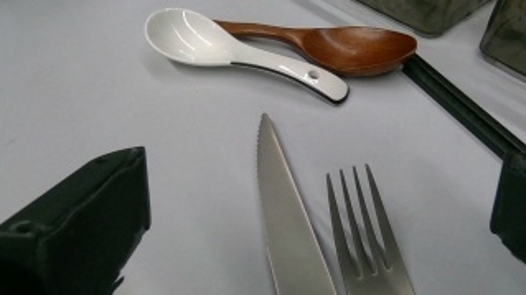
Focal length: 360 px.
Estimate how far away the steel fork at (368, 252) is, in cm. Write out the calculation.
True span ≈ 2.3 cm
Edges: (339, 263), (395, 243)
Span in the image = √((395 - 339)² + (263 - 243)²) = 59 px
Depth = focal length × true span / span in the image = 360 × 2.3 / 59 = 14.0 cm
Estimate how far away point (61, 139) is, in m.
0.199
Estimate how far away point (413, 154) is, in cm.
16.8
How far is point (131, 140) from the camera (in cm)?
19.2
